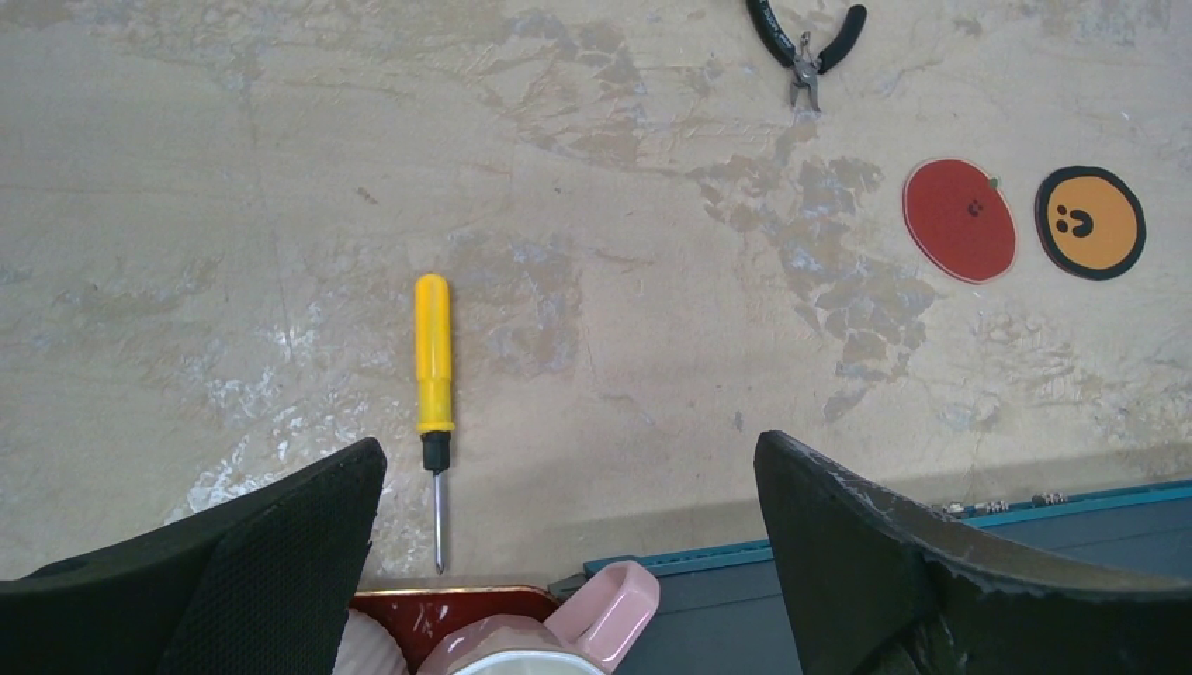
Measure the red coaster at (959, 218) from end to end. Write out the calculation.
Actual span ≈ 8.8 cm
Edge pixels: (921, 165), (997, 276)
Apparent span = √((997 - 921)² + (276 - 165)²) = 135 px
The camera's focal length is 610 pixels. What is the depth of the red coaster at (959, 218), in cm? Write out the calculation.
Distance = focal length · actual span / apparent span = 610 · 8.8 / 135 = 39.8 cm
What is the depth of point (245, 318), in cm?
30.3
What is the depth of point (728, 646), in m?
0.269
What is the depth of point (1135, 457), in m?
0.379
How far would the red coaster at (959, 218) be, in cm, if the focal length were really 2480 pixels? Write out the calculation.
Distance = focal length · actual span / apparent span = 2480 · 8.8 / 135 = 161.7 cm
